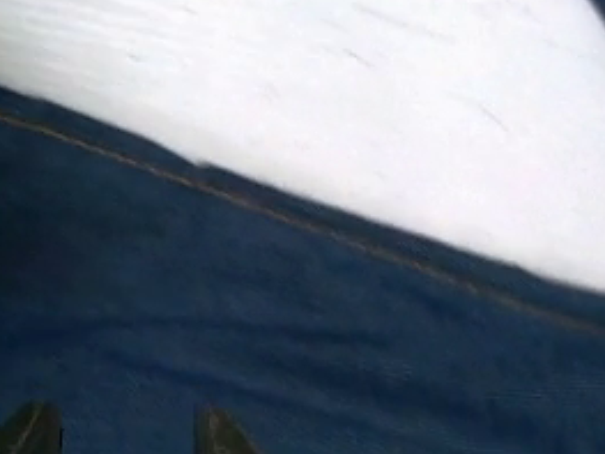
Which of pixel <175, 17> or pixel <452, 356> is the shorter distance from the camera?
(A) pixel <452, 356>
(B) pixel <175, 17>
(B) pixel <175, 17>
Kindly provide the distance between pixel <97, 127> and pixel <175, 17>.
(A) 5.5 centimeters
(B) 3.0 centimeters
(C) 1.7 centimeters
(B) 3.0 centimeters
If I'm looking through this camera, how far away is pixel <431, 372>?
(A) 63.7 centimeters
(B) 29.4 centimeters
(B) 29.4 centimeters
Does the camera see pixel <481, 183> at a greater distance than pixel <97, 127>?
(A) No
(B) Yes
(B) Yes
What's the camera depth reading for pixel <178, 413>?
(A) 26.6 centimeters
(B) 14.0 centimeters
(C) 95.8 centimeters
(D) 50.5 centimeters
(A) 26.6 centimeters
